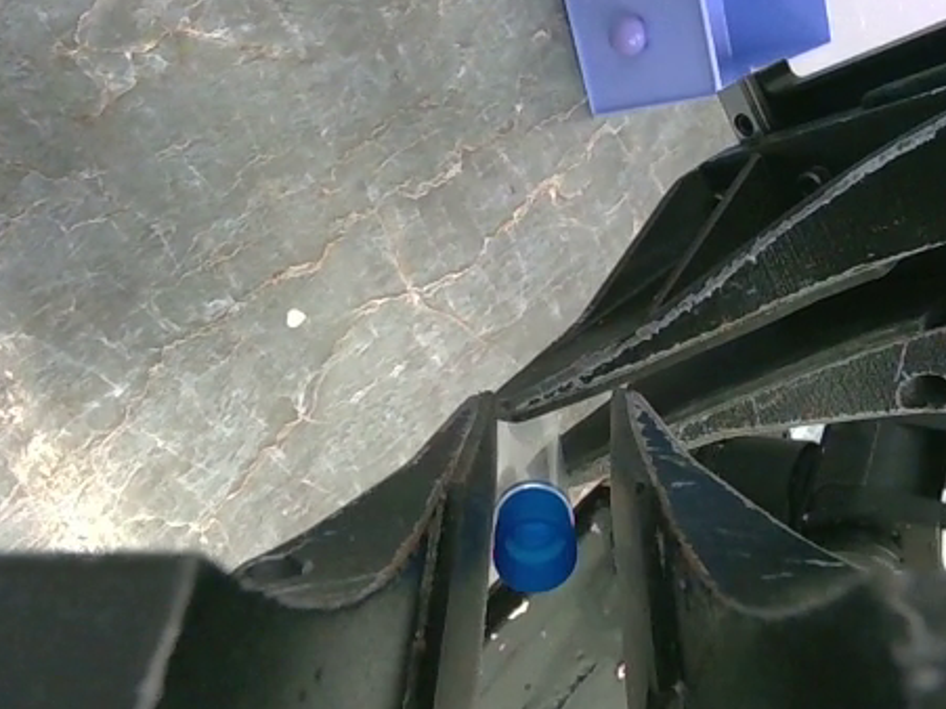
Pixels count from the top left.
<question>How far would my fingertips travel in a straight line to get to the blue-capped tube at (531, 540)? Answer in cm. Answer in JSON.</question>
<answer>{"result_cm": 3.0}</answer>
